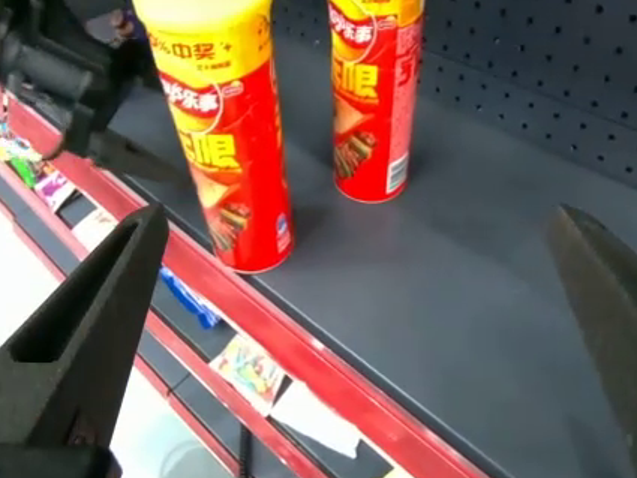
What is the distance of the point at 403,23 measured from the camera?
0.986 feet

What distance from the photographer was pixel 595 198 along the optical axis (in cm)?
42.9

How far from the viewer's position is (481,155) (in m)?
0.468

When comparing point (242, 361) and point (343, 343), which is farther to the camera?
point (242, 361)

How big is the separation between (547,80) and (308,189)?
232 mm

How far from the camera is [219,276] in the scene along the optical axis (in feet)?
1.294

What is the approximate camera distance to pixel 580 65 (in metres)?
0.406

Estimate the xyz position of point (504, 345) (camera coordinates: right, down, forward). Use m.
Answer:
(0.127, 0.074, 0.339)

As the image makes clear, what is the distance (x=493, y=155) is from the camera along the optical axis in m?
0.467

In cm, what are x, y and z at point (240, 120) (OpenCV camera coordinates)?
(-4.2, -6.2, 25.8)

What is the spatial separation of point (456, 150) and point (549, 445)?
273mm

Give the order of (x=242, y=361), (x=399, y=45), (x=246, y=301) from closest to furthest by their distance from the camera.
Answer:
(x=399, y=45) → (x=246, y=301) → (x=242, y=361)

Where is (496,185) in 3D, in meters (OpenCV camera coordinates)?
(0.158, -0.048, 0.440)

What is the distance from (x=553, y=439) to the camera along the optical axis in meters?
0.298

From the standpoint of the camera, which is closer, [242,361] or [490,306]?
[490,306]

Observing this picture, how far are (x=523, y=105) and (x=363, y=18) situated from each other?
0.760ft

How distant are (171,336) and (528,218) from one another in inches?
24.63

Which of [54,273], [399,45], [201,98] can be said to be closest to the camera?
[201,98]

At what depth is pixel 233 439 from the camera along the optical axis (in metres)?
1.131

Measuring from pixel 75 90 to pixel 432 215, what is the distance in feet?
0.944

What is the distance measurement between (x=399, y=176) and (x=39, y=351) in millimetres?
359

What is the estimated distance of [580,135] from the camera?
0.440 metres

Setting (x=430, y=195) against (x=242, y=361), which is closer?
(x=430, y=195)
